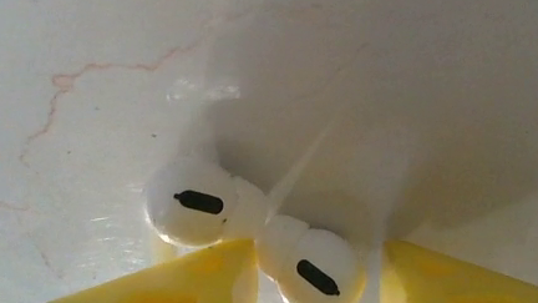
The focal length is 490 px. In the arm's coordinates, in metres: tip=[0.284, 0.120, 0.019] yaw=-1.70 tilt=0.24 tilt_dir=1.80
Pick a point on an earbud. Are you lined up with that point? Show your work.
Earbud: pixel (199, 206)
Going straight down, the gripper lands at: (319, 264)
Gap right in the image: about -0.019 m
Gap up in the image: about 0.018 m
Image right, in the arm's axes = (cos(yaw), sin(yaw)) = (cos(-1.70), sin(-1.70)) = (-0.129, -0.992)
Image up, in the arm's axes = (-sin(yaw), cos(yaw)) = (0.992, -0.129)
Move = gap right * image right + gap up * image up = -0.019 * (-0.129, -0.992) + 0.018 * (0.992, -0.129) = (0.020, 0.017) m
Goal = tip + move = (0.284, 0.120) + (0.020, 0.017) = (0.304, 0.137) m
Length of the move = sqrt(0.020^2 + 0.017^2) = 0.026 m
Lined up (within 0.02 m)? 0.026 >= 0.02, so no
